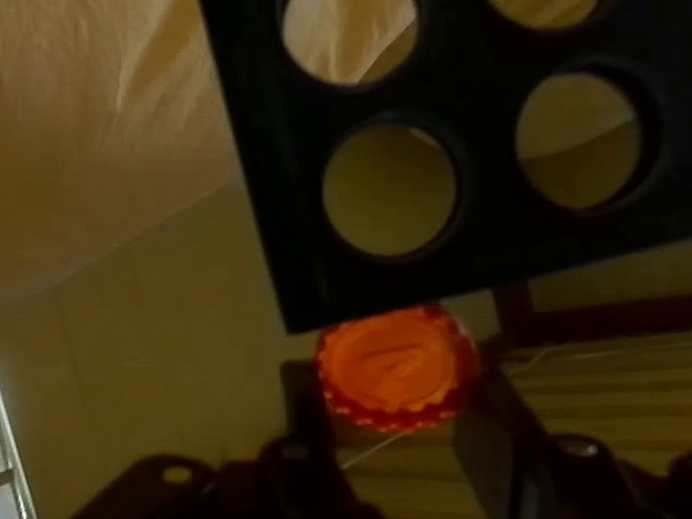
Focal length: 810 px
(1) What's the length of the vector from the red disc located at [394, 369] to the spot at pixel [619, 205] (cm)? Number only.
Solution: 5.2
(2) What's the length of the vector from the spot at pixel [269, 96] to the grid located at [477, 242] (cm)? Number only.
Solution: 4.8
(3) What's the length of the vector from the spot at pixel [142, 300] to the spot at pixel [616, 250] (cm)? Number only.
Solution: 136.8
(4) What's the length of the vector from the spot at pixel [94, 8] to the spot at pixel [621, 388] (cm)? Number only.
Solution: 131.0
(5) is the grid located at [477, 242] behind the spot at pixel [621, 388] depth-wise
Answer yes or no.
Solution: No.
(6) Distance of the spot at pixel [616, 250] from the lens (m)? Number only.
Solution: 0.160
